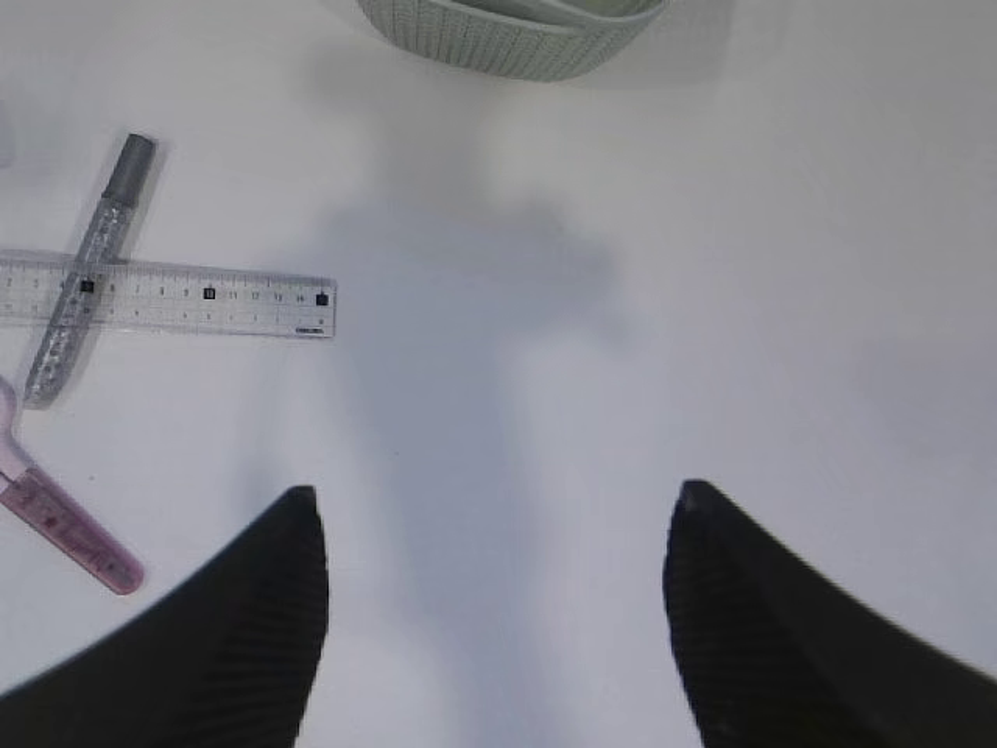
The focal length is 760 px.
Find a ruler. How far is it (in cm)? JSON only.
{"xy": [119, 295], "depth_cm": 34.8}
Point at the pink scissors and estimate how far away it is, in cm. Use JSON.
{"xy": [28, 491], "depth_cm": 33.6}
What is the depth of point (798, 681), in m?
0.075
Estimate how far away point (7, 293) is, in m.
0.345
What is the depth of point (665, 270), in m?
0.404
